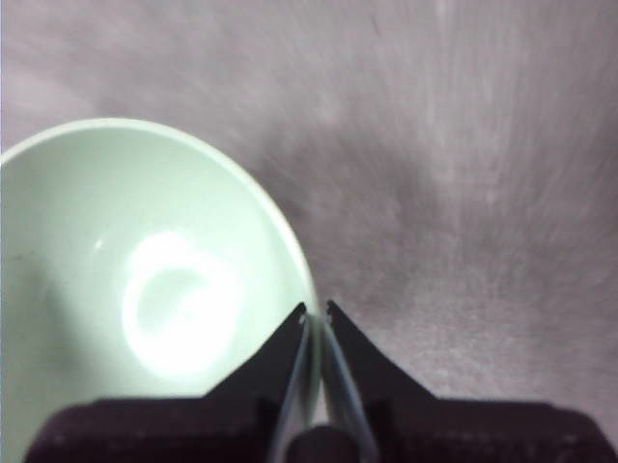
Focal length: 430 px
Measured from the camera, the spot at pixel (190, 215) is 0.170 meters away.
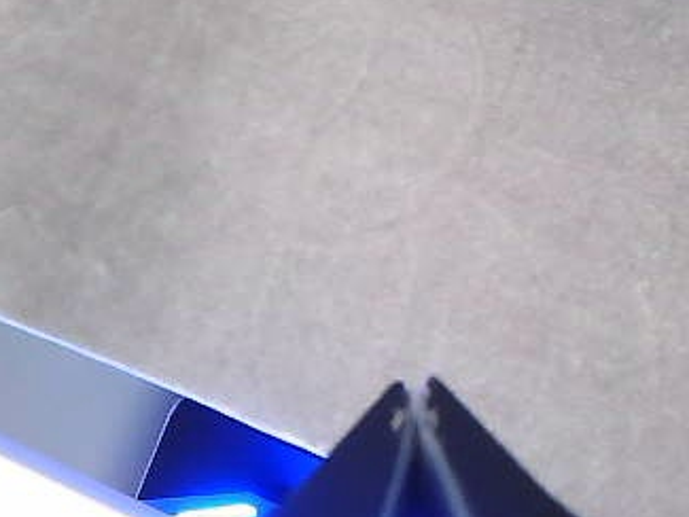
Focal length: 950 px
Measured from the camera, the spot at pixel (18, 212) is 0.421 meters away.
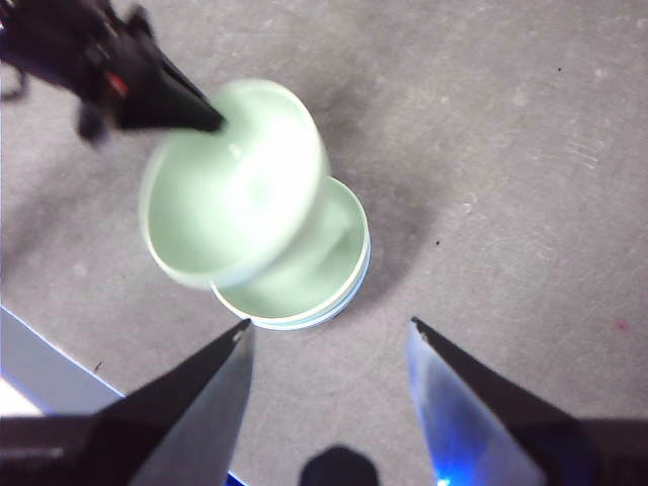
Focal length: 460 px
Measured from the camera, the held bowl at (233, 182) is 0.354 meters away.
